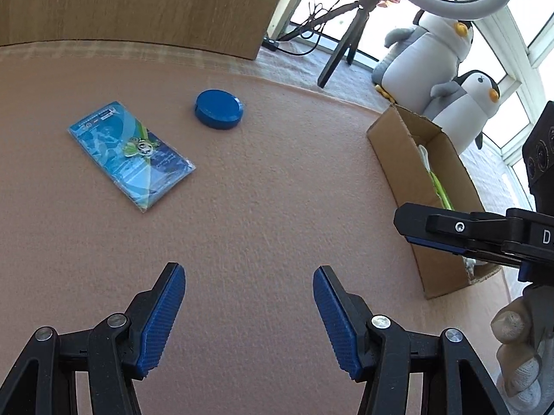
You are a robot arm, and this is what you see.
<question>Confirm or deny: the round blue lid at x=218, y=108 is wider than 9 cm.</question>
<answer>Nope.</answer>
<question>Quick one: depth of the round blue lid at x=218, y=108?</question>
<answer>25.3 cm.</answer>
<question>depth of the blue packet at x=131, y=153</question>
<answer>19.8 cm.</answer>
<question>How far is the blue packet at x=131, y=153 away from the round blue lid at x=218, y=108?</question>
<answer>10.0 cm.</answer>
